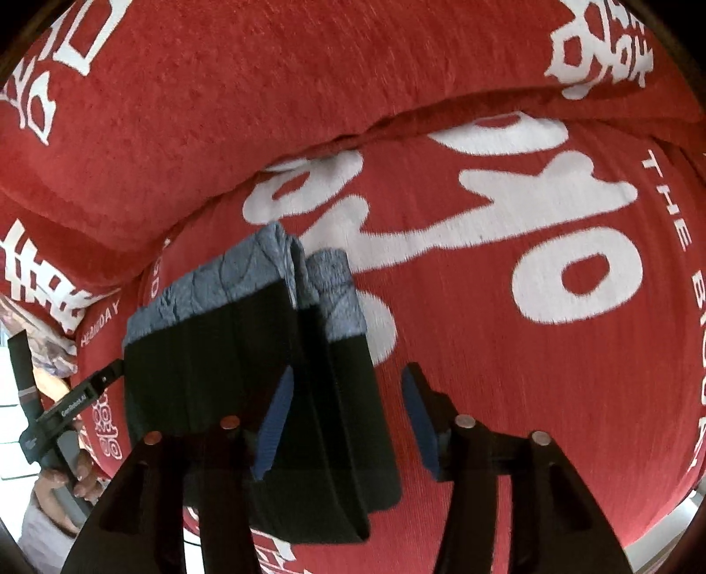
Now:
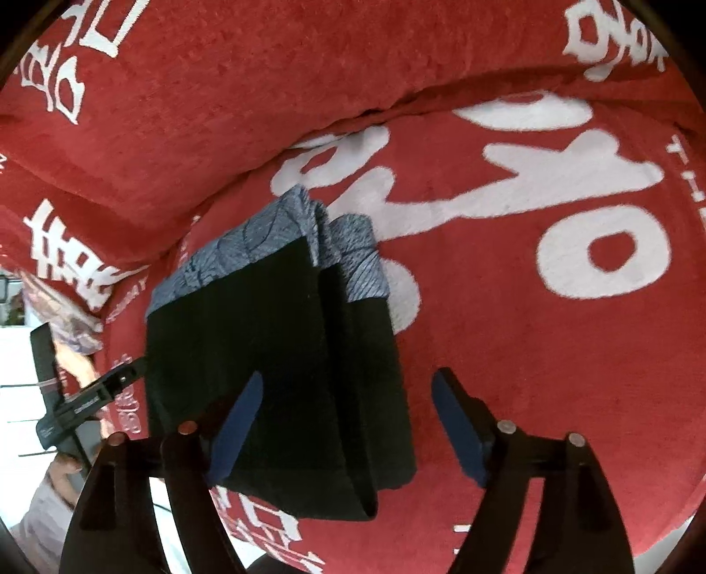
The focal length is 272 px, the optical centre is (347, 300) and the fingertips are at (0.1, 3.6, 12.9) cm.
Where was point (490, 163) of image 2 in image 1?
[465, 190]
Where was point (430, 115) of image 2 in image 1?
[405, 140]
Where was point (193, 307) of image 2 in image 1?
[170, 340]
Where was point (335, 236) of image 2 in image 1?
[312, 274]
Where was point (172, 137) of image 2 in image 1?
[143, 162]
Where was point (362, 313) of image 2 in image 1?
[342, 353]
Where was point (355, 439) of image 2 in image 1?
[341, 464]
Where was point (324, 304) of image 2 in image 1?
[304, 346]
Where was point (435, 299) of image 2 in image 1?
[411, 330]
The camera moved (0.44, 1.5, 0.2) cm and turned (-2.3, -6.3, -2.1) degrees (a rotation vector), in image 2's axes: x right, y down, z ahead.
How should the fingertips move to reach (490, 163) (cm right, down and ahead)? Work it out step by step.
Same point in image 1: (465, 190)
Lens distortion: too large to triangulate
Depth by eye ~ 15.5 cm
Right of the camera ~ 10.2 cm
Down from the camera ~ -9.8 cm
From the fingertips = (right, down, depth) - fingertips = (10.2, -9.8, 15.5) - (0.1, 3.6, 12.9) = (10.1, -13.4, 2.6) cm
Between the fingers? no
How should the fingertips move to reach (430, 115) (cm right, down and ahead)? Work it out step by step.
Same point in image 1: (405, 140)
Lens distortion: too large to triangulate
Depth by eye ~ 17.1 cm
Right of the camera ~ 6.6 cm
Down from the camera ~ -14.6 cm
From the fingertips = (right, down, depth) - fingertips = (6.6, -14.6, 17.1) - (0.1, 3.6, 12.9) = (6.5, -18.2, 4.2) cm
Between the fingers? no
